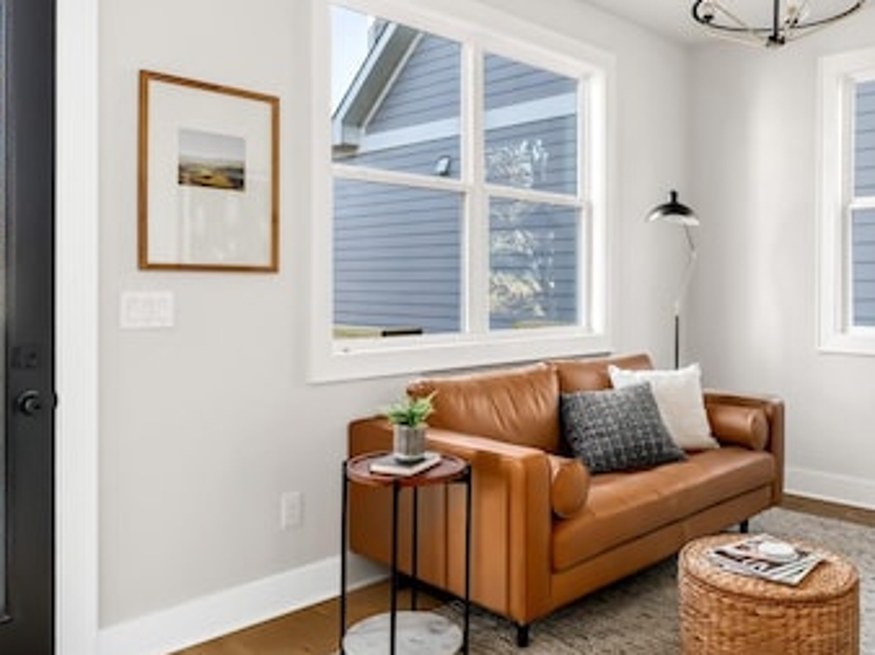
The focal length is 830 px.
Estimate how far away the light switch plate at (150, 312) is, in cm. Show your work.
Opposite edges: (119, 310), (175, 310)
Actual span ~ 18.3 cm
Span in the image = 175 - 119 = 56 px
Distance = focal length * actual span / span in the image = 830 * 18.3 / 56 = 271.2 cm
